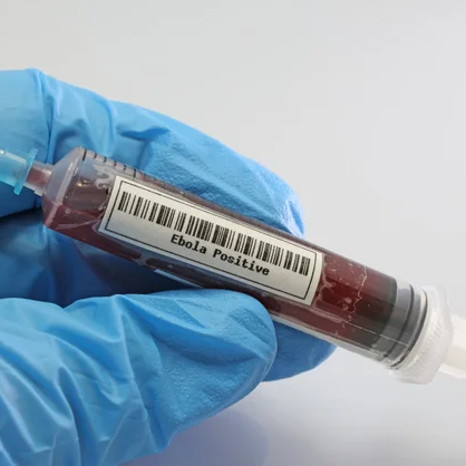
What depth does the camera see the white label at (211, 240) at? Tell me briefly.
About 16.6 centimetres from the camera.
Determine the physical width of the blood sample at (227, 249). Tell me briefly.
I'd put it at 1.2 centimetres.
How long is the white label at (211, 240) in reality? Tell me briefly.
My estimate is 3.6 centimetres.
Work out how far the blood sample at (227, 249) is from the camera's viewpoint. Tell me briefly.
The depth is 16.7 centimetres.
Say which is physically larger, the blood sample at (227, 249) or the barcode at (213, 233). Tell me briefly.
Going with the blood sample.
